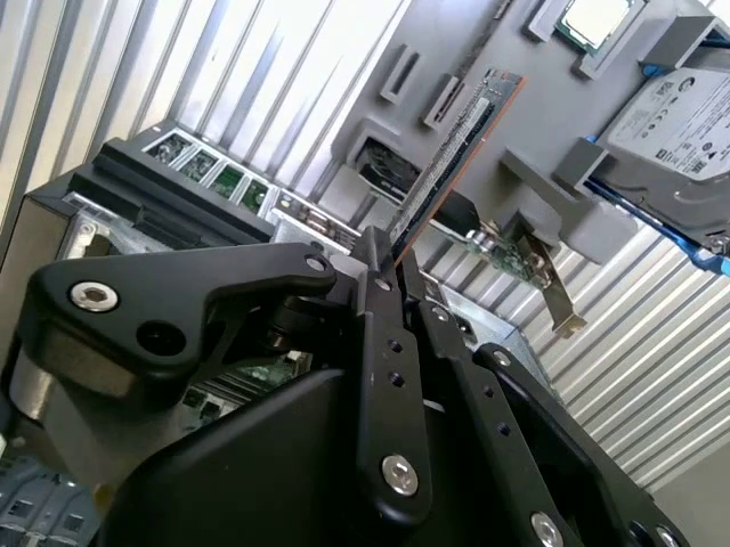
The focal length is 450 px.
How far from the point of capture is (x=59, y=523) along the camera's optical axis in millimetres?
327

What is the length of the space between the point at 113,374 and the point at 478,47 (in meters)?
0.317

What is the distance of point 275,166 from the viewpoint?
0.349m

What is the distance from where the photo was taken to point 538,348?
1.475ft

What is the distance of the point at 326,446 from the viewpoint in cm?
7.0

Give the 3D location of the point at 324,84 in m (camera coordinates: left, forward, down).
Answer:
(0.028, 0.322, -0.134)

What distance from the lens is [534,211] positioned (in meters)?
0.371

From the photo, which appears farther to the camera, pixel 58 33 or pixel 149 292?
pixel 58 33

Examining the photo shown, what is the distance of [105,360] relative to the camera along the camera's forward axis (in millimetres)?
61

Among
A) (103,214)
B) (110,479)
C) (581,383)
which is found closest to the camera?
(110,479)

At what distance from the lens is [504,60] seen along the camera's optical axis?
0.315 meters

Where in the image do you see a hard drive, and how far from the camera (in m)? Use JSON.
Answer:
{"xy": [673, 114], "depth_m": 0.284}

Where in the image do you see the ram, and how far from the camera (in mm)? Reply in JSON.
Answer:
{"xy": [457, 149], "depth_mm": 131}

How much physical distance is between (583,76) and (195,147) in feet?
0.921

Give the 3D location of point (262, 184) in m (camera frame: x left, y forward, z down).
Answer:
(0.075, 0.334, -0.066)

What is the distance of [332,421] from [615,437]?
556 millimetres

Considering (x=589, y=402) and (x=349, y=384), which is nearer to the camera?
(x=349, y=384)

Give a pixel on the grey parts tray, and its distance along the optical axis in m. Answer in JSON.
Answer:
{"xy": [457, 33], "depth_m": 0.305}

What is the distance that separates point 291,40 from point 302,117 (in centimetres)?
5.2

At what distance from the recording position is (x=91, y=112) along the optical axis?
0.325 meters
